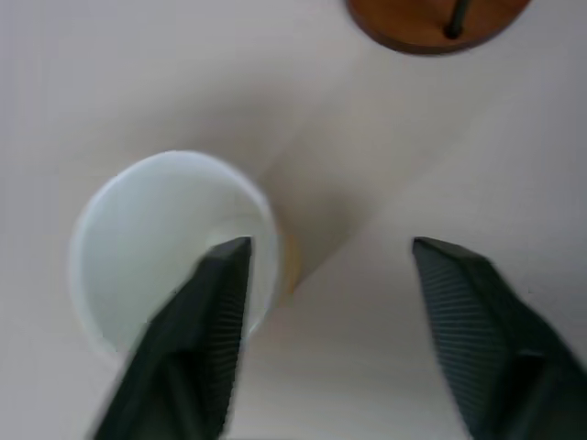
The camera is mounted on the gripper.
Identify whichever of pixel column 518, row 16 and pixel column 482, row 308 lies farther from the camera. pixel column 518, row 16
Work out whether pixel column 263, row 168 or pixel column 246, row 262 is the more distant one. pixel column 263, row 168
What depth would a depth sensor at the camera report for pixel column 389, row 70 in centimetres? 20.3 cm
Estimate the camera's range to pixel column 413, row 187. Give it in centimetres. 19.2 cm
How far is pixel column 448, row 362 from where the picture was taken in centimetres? 8.0 cm
